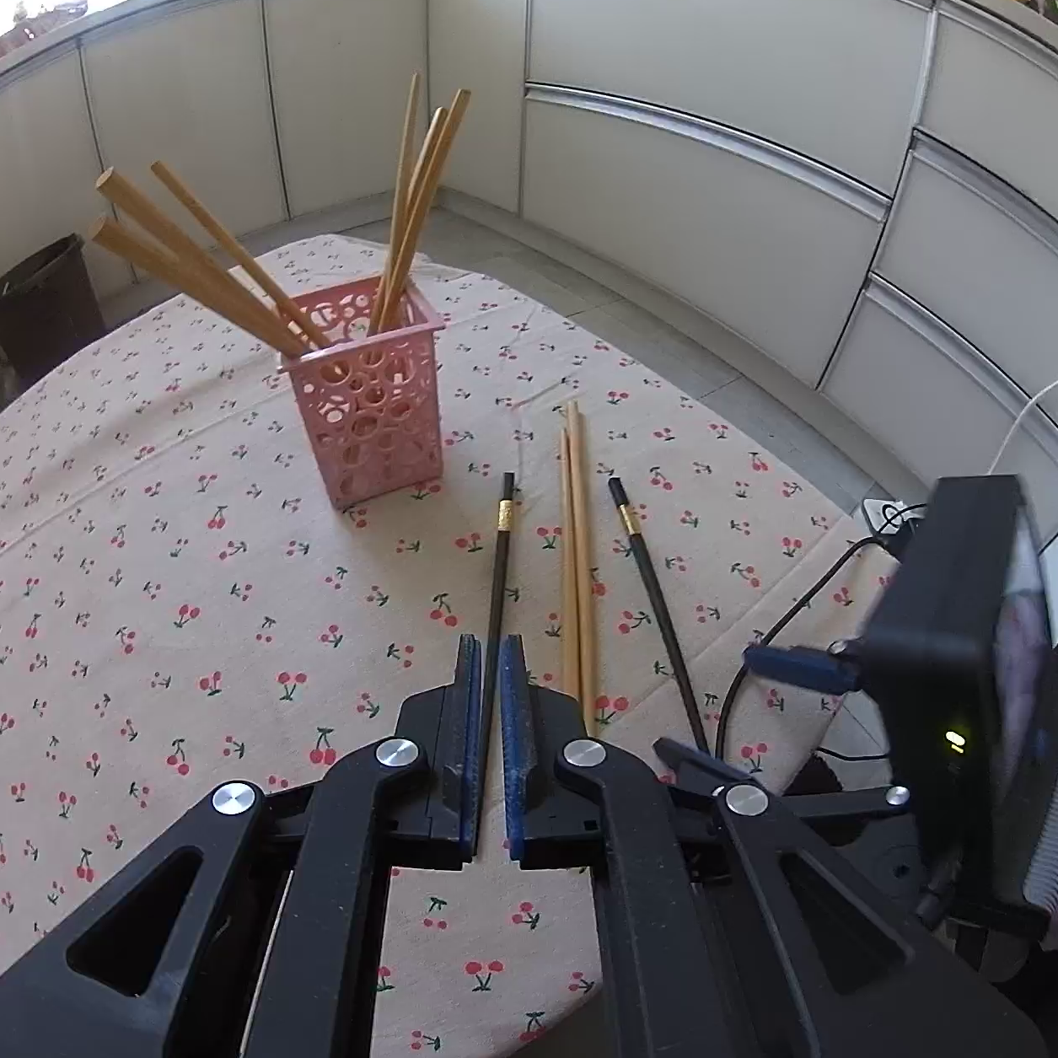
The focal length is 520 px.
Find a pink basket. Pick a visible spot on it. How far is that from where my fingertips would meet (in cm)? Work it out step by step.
Where the fingertips would meet: pixel (491, 660), depth ~ 13.1 cm
Pink basket: pixel (367, 398), depth ~ 24.0 cm
Forward = object depth - fingertip depth = 24.0 - 13.1 = 10.9 cm
Right of the fingertips ~ -6.0 cm
Down from the fingertips ~ -9.6 cm
Total distance = sqrt(forward**2 + right**2 + down**2) = sqrt(10.9**2 + (-6.0)**2 + (-9.6)**2) = 15.7 cm
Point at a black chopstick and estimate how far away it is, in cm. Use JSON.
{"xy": [615, 486], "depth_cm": 29.3}
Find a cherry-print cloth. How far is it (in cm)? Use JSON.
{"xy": [152, 611], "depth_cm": 24.1}
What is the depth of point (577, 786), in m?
0.074
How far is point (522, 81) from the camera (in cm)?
75.6
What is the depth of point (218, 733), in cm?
20.4
